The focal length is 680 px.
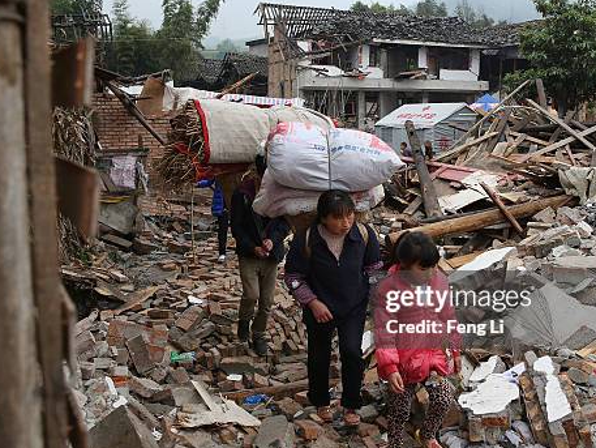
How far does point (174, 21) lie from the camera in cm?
3505

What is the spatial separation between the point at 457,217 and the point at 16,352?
8.12 m

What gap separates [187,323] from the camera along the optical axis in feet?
20.6

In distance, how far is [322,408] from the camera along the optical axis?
4.47m

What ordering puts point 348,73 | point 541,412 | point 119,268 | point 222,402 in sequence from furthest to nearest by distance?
point 348,73 → point 119,268 → point 222,402 → point 541,412

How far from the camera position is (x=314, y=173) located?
435 cm

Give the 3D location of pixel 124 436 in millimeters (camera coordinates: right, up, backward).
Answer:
(-757, -928, -2966)

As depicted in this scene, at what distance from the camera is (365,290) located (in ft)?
13.9

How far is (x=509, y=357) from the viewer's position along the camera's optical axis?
4734mm

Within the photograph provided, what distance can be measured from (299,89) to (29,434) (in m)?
26.8

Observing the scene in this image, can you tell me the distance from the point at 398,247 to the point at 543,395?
126cm

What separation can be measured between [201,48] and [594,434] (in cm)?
3382

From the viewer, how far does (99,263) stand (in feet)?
29.4

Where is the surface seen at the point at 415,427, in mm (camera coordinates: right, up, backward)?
(697, -1208, -4033)

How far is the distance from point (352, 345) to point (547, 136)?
35.1 ft

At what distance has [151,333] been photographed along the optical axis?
233 inches

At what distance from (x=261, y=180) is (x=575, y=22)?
18.4 m

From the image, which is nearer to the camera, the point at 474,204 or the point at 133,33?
the point at 474,204

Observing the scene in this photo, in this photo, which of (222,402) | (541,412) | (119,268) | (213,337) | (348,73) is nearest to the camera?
(541,412)

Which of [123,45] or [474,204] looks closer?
[474,204]

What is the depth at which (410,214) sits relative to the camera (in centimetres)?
1022

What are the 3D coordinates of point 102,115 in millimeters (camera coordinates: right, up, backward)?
(-4656, 2577, -16133)

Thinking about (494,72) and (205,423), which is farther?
(494,72)
